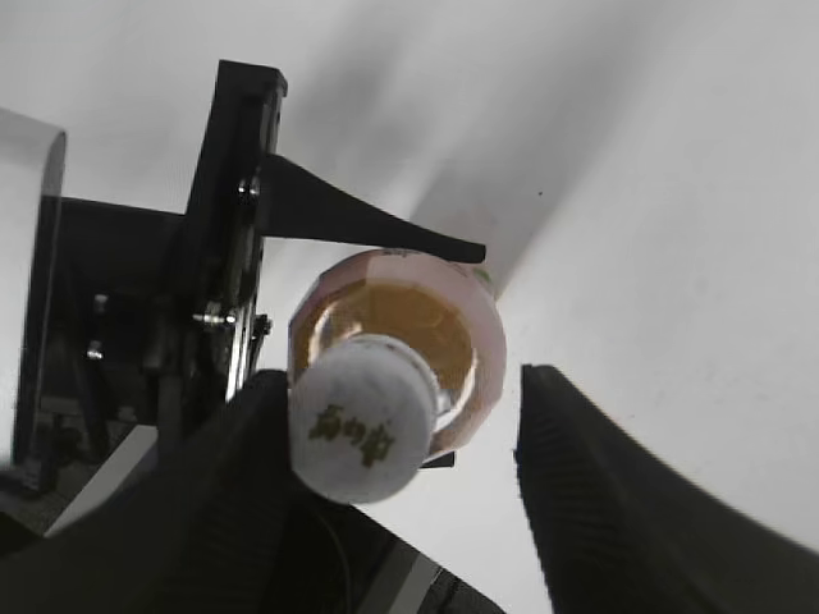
Question: how much to nudge the hand left or right for the cap
Use mm.
Answer: 8mm to the left.

Question: If I want the fingers aimed exactly at the bottle, how do I shift them without going forward? Use mm.
Answer: 2mm to the left, 10mm up.

